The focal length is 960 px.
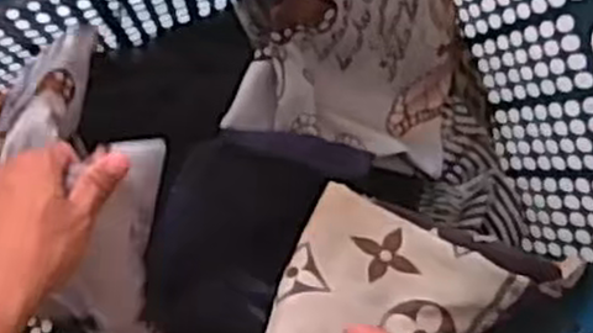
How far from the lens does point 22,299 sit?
53.0cm

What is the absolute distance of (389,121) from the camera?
906 mm

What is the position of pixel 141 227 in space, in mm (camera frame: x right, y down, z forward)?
(-112, 44, 692)

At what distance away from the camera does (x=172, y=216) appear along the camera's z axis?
721 millimetres

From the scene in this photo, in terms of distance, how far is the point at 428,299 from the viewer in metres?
0.755

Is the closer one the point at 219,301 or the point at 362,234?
the point at 362,234

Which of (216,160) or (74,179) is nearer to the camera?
(74,179)

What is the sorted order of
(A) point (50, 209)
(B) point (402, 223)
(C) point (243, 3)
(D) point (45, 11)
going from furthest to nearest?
(C) point (243, 3)
(B) point (402, 223)
(D) point (45, 11)
(A) point (50, 209)

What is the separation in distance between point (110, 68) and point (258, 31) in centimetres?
13.8

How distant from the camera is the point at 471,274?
758 millimetres

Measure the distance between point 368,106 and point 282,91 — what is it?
112 mm

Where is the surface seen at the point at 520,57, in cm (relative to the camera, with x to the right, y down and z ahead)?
(19.0, -9.3, 82.9)

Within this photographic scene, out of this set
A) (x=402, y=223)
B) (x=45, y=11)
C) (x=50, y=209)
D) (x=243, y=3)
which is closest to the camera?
(x=50, y=209)

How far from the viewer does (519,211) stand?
0.919 m

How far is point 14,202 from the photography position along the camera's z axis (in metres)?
0.567

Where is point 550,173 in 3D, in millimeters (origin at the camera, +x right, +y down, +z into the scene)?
(222, 6, 859)

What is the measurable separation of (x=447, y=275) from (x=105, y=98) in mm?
339

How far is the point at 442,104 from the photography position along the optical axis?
0.914 metres

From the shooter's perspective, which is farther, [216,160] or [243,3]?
[243,3]

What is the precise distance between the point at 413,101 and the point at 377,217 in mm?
180

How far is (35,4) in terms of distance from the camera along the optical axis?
67.7 cm

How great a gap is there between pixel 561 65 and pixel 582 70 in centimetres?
2.5

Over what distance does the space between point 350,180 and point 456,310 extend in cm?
13.5
